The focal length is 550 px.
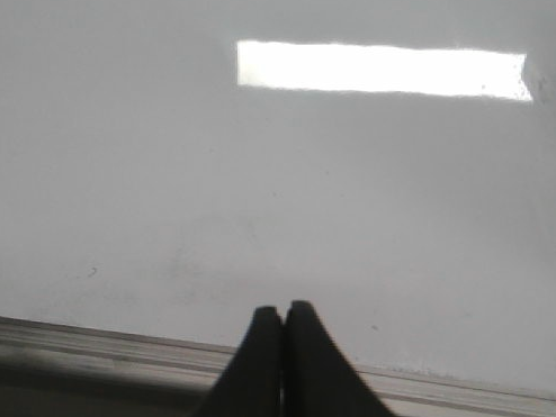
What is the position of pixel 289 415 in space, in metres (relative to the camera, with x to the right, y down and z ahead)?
(0.002, 0.035, 0.095)

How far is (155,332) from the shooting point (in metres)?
0.245

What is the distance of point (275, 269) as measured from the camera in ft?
0.814

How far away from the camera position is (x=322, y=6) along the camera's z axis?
0.278 m

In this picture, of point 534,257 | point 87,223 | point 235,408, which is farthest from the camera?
point 87,223

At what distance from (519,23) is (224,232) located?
17.5 centimetres

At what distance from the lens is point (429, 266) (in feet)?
0.795

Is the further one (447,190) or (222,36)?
(222,36)

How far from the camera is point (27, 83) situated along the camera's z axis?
0.281 m

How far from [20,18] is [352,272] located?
0.215 metres

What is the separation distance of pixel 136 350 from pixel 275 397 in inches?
6.87

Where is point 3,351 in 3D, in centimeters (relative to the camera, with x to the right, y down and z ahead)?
(-11.9, 6.2, 24.4)

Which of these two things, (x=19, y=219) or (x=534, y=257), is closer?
(x=534, y=257)

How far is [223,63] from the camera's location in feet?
0.903

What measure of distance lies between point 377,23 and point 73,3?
0.158 meters

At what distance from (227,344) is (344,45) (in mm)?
153

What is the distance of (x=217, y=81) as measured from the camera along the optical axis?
0.273 metres

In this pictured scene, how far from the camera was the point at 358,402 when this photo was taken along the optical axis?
0.256 feet

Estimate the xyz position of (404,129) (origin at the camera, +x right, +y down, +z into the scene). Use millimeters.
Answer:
(60, -37, 259)

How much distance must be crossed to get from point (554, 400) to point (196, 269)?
0.158 metres

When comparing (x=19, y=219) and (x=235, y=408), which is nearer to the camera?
(x=235, y=408)

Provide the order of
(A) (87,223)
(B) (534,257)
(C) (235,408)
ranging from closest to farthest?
1. (C) (235,408)
2. (B) (534,257)
3. (A) (87,223)

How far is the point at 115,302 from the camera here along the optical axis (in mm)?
250
